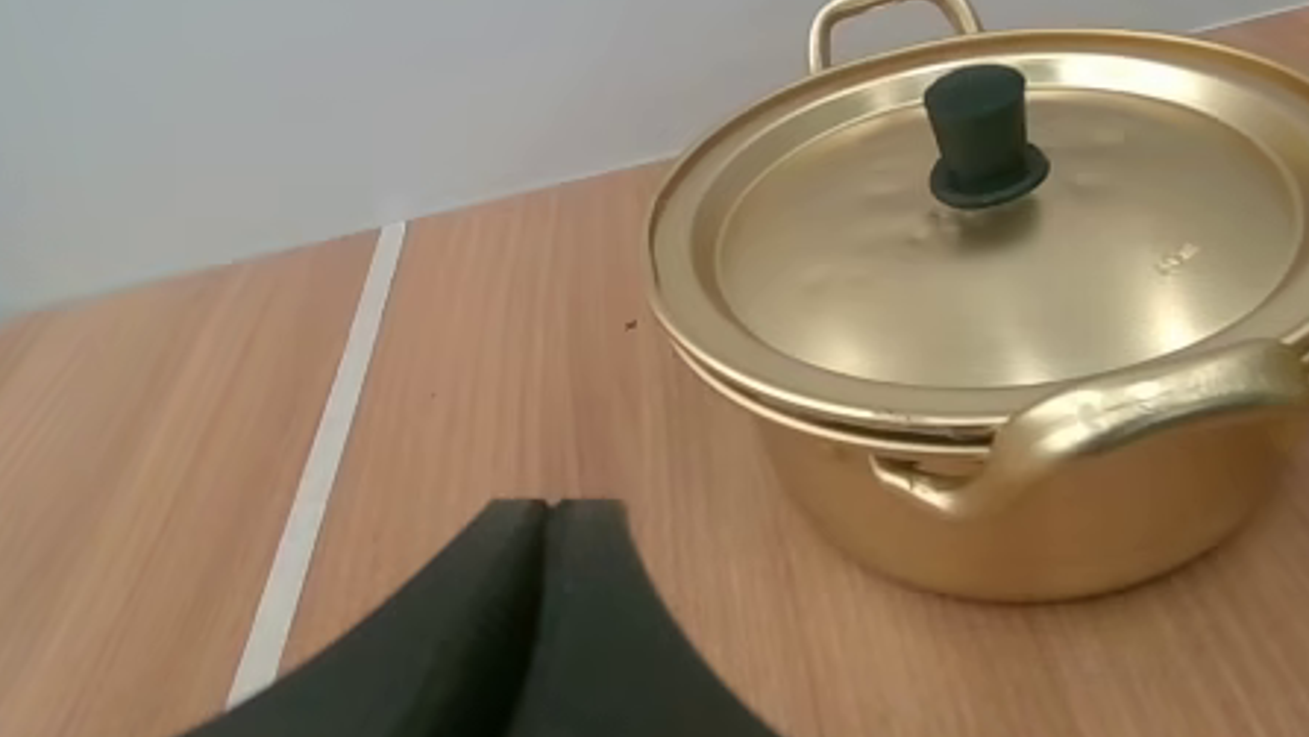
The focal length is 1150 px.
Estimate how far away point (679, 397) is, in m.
0.354
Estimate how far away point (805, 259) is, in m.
0.268
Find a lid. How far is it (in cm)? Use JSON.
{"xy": [879, 256], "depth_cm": 25.9}
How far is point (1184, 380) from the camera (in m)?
0.177
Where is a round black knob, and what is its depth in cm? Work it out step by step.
Pixel: (990, 162)
Edges: (958, 68), (997, 204)
Size in the image = sqrt((997 - 958)**2 + (204 - 68)**2) = 141 px
Real size ~ 3.3 cm
Distance = focal length * real size / size in the image = 1150 * 3.3 / 141 = 26.9 cm
